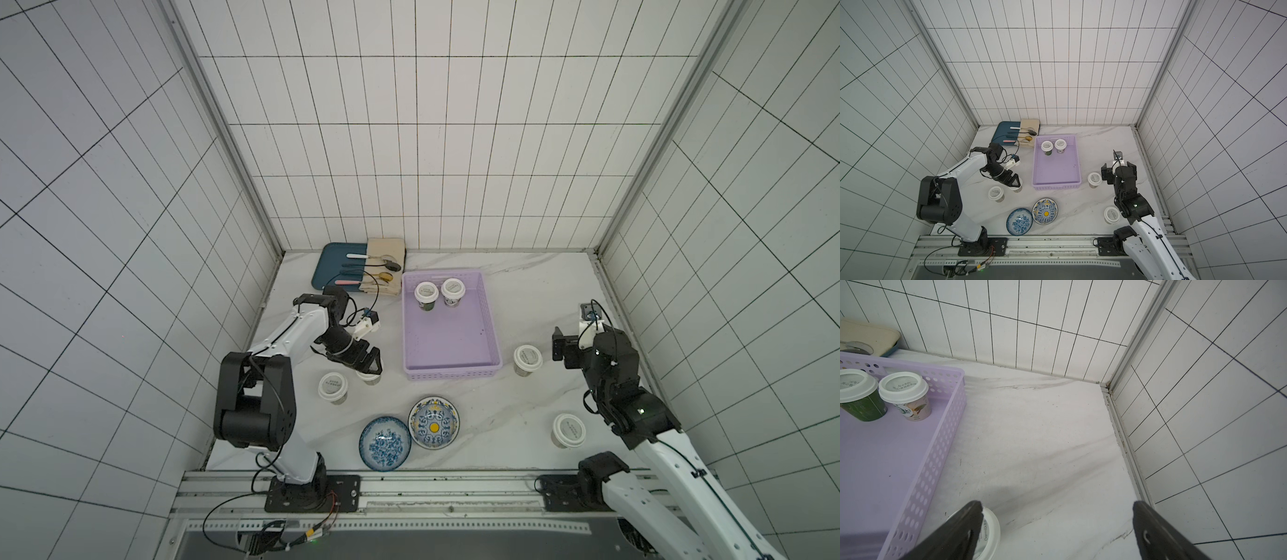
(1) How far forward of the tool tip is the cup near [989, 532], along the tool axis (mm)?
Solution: About 54 mm.
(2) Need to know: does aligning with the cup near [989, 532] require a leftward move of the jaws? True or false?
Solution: True.
